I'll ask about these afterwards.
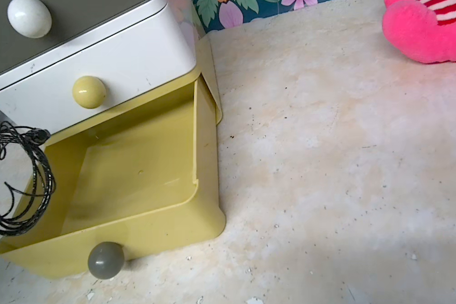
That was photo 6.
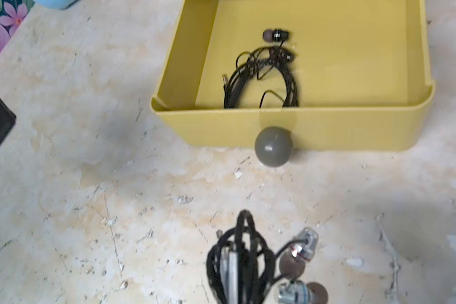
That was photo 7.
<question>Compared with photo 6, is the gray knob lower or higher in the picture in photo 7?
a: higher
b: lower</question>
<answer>a</answer>
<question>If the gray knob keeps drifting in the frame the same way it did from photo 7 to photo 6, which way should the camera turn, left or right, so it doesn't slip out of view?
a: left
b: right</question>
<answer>a</answer>
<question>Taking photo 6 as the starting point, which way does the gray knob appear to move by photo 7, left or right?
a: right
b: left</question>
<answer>a</answer>
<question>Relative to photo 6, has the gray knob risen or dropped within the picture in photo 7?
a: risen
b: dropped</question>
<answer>a</answer>
